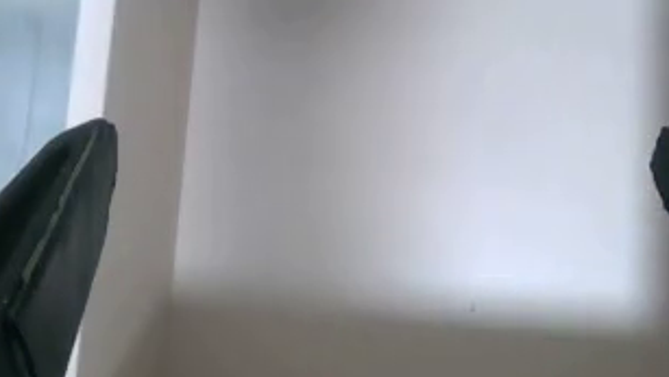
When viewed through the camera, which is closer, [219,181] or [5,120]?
[219,181]

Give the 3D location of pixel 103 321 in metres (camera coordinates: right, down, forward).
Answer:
(-0.124, 0.071, 0.385)

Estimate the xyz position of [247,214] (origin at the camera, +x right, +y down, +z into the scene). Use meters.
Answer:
(-0.058, 0.017, 0.475)

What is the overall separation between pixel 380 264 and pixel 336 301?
0.04 m

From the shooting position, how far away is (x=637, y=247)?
1.432ft

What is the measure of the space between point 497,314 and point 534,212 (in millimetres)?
69

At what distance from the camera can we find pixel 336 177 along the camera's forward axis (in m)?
0.47

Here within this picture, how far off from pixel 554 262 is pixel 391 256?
4.02 inches

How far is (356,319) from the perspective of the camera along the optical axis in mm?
458

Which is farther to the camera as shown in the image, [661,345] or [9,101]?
[9,101]

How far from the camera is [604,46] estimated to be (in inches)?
17.36

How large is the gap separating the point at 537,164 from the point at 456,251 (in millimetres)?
76

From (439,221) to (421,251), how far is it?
0.02 metres

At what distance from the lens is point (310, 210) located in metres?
0.47

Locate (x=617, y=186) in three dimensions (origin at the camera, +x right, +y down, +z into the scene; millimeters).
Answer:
(177, -2, 442)

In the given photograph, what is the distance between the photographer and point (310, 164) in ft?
1.55

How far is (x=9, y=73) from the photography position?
88.0cm

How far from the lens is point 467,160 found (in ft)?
1.51

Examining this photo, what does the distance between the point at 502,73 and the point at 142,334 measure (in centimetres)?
27.9

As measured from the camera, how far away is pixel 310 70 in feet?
1.54
